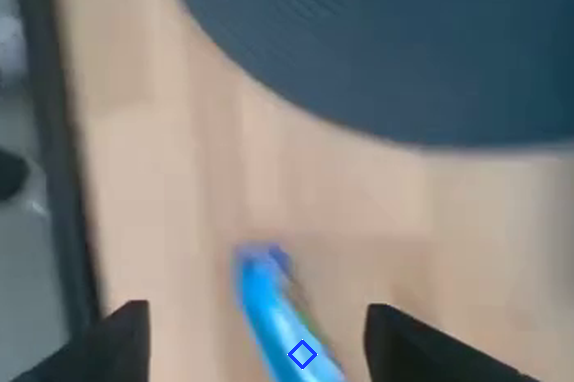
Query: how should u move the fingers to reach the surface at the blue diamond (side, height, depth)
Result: 3.5 centimeters right, 10.4 centimeters down and 14.1 centimeters forward.
